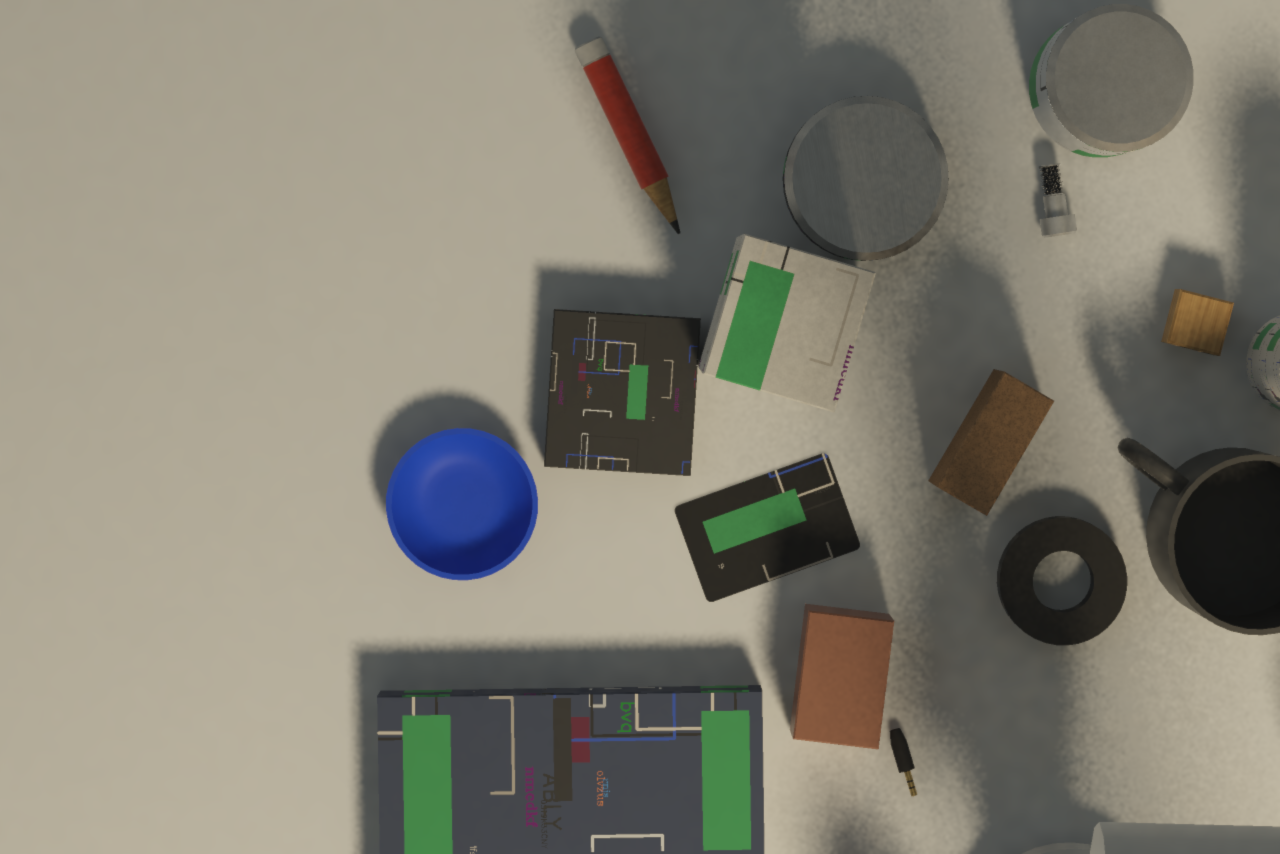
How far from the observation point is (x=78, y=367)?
7.915 feet

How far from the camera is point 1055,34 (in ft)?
7.71

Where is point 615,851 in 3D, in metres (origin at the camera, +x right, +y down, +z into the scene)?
(-0.013, 0.220, 2.390)

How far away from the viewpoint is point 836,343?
2229 mm

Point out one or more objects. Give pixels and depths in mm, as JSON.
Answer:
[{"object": "bowl", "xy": [462, 504], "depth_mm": 2411}]

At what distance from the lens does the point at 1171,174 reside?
2409 millimetres

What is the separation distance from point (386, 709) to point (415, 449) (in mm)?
136

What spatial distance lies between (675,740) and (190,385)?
315 mm

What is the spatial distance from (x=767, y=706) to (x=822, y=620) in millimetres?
77

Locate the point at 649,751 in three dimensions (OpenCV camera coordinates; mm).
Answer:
(5, 168, 2388)

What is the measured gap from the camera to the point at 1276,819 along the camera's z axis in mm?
2420

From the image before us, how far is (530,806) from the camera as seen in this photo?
2.39 meters

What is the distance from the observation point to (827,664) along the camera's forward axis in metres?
2.36

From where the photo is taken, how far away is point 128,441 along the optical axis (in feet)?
7.92

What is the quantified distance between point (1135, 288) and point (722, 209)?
0.22 metres
